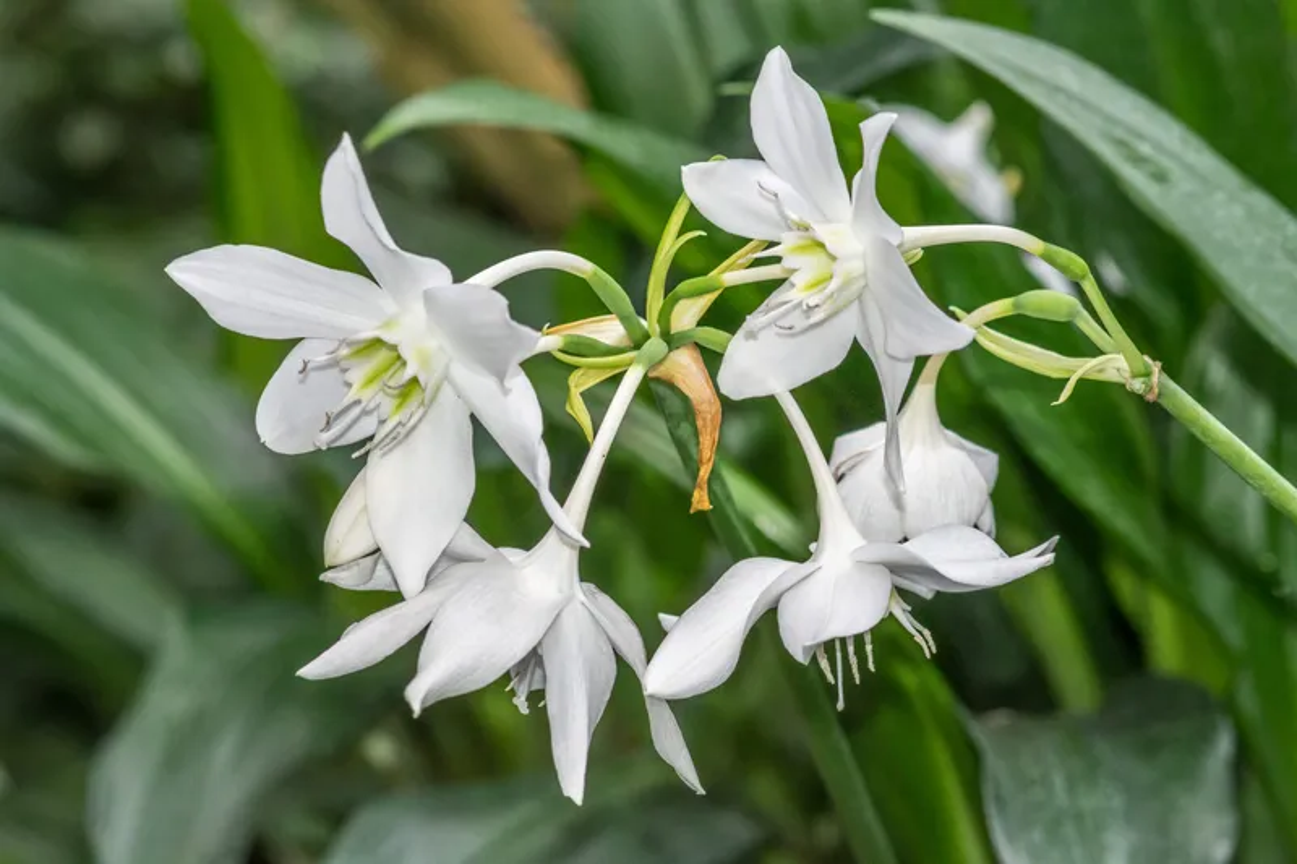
1. Pick the nearer of point x=1172, y=169 and the flower stem at x=602, y=446.
flower stem at x=602, y=446
2. How far is point x=529, y=628 from where the picture was taken in millimetres? Number only.
326
3. If I'm looking through this camera, how far away is the white petal at x=279, y=294 in millimetres? Number only.
320
4. point x=443, y=605 further than 200mm from cam
yes
5. What depth does the camera see point x=341, y=547 at in millimetres? Number only.
332
6. How far is the flower stem at x=602, y=446 away from the white petal at x=279, y=294 in millimetres? Number only.
54
7. Between point x=443, y=605 and point x=341, y=547, how far is it in millimetres? Number only.
19
